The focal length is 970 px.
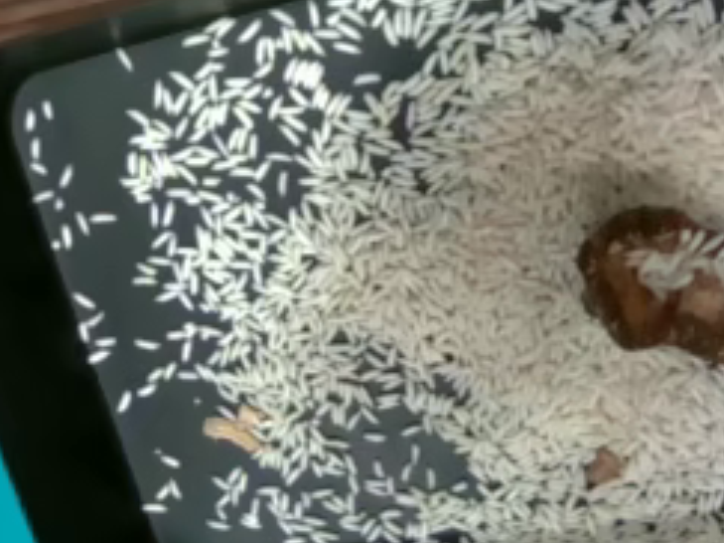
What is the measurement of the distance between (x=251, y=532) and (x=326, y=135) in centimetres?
11.9

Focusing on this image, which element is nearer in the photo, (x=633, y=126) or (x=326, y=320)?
(x=633, y=126)

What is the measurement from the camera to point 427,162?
23.2 cm

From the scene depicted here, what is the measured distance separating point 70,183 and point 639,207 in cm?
14.0

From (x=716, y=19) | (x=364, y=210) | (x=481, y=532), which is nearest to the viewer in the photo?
(x=716, y=19)

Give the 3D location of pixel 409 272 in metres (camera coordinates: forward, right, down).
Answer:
(0.242, 0.011, 0.000)

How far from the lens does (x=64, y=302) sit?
257 millimetres

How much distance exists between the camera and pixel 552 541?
0.27 m

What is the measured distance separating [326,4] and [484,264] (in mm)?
72

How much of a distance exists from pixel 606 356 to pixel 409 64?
0.09 metres

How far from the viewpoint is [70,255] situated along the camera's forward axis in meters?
0.25

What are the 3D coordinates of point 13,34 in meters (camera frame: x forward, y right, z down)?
(0.237, -0.089, -0.060)

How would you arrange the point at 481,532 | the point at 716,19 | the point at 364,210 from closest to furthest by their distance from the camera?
the point at 716,19 → the point at 364,210 → the point at 481,532

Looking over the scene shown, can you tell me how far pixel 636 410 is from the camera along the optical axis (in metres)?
0.25

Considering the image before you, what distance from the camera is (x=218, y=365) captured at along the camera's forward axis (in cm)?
25.9

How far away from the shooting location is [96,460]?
26.5 cm

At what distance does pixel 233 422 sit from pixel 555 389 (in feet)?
0.28

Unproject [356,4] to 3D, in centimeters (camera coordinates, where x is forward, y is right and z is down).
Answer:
(22.1, -0.2, -6.1)

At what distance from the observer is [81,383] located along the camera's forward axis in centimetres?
26.3

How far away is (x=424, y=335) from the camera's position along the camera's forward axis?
0.813 feet

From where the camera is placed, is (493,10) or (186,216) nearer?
(493,10)

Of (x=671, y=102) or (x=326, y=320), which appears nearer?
(x=671, y=102)

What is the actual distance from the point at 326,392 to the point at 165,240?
2.30 inches
